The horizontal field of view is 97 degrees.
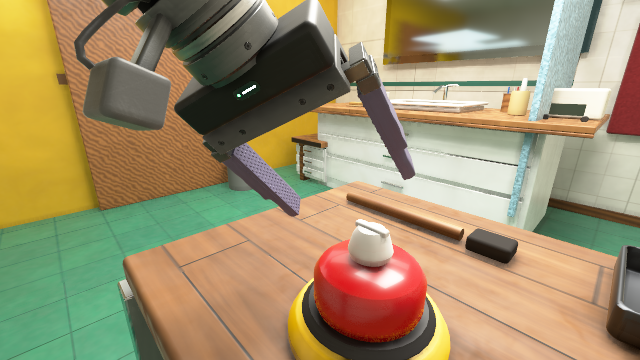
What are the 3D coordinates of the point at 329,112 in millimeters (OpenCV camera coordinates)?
(90, -642, 2724)

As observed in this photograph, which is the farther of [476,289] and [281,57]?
[476,289]

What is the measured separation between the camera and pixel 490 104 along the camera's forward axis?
2851 millimetres

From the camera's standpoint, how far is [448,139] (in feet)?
6.745

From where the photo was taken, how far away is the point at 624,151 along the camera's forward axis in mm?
2228

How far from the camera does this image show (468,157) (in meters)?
1.996

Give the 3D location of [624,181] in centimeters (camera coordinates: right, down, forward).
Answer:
(240.4, 1.2, 226.3)

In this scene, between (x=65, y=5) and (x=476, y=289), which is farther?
(x=65, y=5)

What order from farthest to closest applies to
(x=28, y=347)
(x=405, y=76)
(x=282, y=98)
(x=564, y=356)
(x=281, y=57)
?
(x=405, y=76) > (x=28, y=347) > (x=564, y=356) > (x=282, y=98) > (x=281, y=57)

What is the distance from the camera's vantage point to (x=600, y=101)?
1.648 m

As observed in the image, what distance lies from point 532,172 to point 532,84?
1.307 metres

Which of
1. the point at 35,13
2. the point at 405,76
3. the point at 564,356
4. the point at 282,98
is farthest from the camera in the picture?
the point at 405,76

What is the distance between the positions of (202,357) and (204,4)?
0.262 meters

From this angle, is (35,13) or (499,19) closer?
(35,13)

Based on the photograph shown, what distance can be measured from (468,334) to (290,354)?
16.6 centimetres

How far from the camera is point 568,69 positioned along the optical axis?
6.439 feet

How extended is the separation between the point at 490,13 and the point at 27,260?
4031 mm

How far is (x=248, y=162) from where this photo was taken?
0.819 feet

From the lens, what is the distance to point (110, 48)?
229.8 cm

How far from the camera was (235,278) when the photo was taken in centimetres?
34.5

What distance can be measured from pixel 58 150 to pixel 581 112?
144.34 inches

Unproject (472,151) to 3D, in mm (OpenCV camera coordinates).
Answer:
(1040, -194, 1955)

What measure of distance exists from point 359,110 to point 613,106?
6.398 feet
